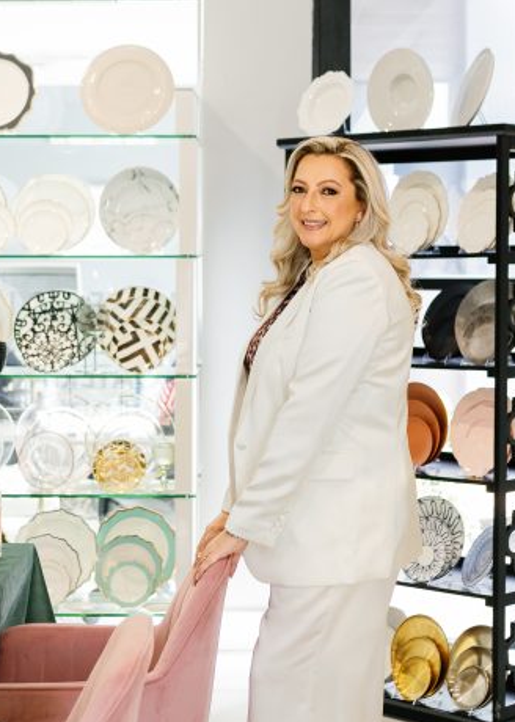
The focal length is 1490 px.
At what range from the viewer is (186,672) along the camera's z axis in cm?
287

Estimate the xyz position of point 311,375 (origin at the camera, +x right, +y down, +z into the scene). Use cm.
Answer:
(11, 3, 293)

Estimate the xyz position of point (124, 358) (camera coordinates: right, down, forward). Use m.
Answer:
(-0.45, -0.01, 5.00)

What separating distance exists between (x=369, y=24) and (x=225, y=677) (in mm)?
2512

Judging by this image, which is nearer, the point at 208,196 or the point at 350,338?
the point at 350,338

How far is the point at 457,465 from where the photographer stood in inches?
187

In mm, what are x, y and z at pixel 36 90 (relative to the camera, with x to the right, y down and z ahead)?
(-806, -990, 5395)

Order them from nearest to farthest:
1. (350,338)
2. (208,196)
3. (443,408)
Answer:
1. (350,338)
2. (443,408)
3. (208,196)

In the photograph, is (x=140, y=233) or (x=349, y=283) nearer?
(x=349, y=283)

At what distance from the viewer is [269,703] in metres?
3.03

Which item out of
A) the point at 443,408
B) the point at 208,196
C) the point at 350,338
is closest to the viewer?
the point at 350,338

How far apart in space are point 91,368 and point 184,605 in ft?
7.15

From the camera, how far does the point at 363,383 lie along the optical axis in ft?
9.86

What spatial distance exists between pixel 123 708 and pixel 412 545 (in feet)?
4.66

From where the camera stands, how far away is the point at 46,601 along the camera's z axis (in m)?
3.76

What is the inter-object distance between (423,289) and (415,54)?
77 cm

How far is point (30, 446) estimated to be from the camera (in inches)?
198

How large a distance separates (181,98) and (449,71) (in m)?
1.22

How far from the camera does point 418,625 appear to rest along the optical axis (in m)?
4.68

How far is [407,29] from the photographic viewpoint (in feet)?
18.8

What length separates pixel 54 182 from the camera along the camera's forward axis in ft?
16.7

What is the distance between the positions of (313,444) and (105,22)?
3272mm

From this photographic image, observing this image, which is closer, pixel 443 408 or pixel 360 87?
pixel 443 408
